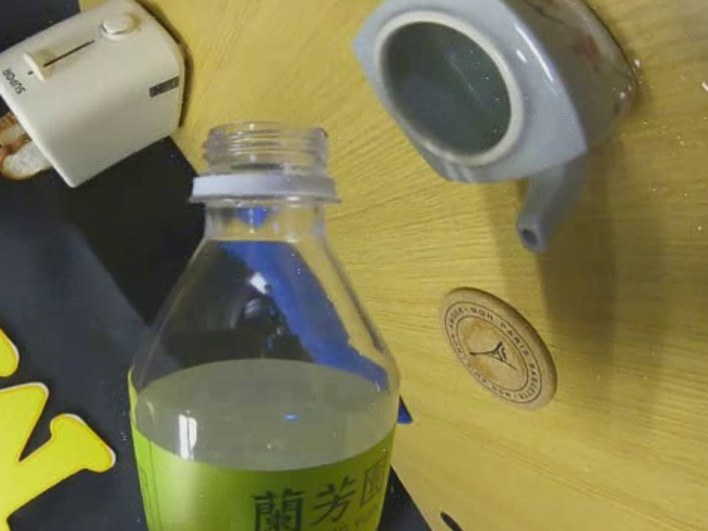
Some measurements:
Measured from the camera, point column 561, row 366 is 288mm away.
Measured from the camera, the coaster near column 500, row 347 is 337mm away.
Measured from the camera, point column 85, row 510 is 482mm away.
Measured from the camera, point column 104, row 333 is 505mm away.
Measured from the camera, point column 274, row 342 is 86mm away.
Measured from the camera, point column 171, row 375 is 83mm away.
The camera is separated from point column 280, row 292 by 91mm.
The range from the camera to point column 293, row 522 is 77mm.
